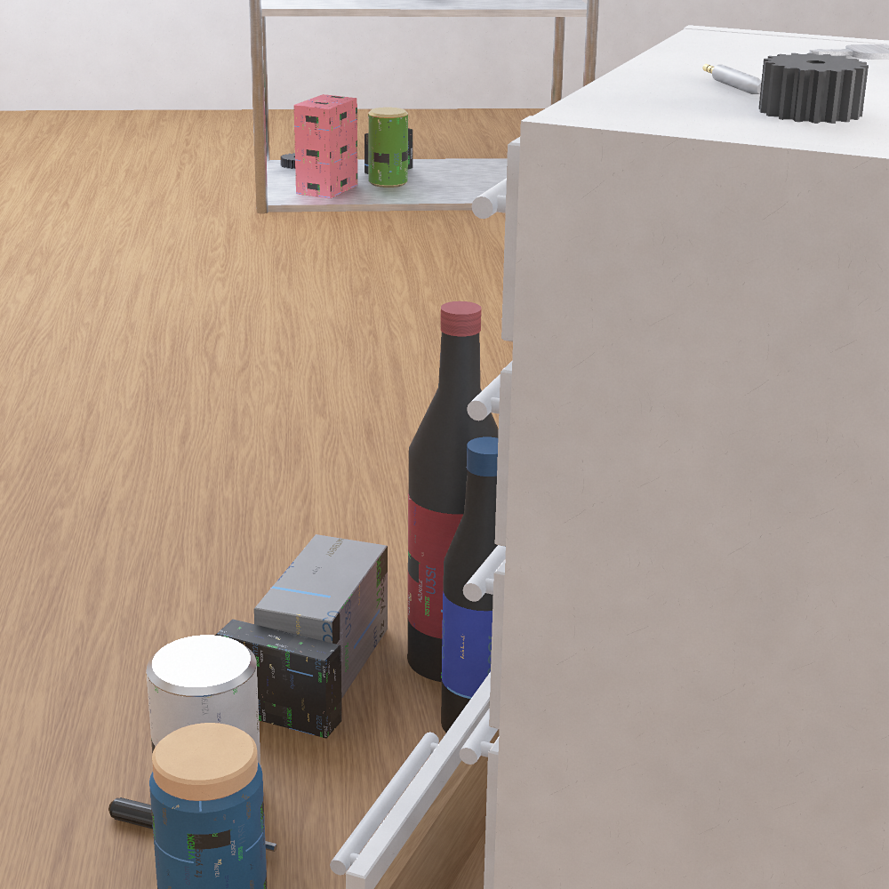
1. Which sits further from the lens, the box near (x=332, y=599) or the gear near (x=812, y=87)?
the box
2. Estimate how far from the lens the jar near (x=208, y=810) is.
913 millimeters
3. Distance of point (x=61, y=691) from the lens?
1205 millimeters
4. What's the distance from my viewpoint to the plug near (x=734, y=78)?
705 millimeters
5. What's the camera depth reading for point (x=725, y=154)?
610 millimeters
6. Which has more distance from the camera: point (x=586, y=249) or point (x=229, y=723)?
point (x=229, y=723)
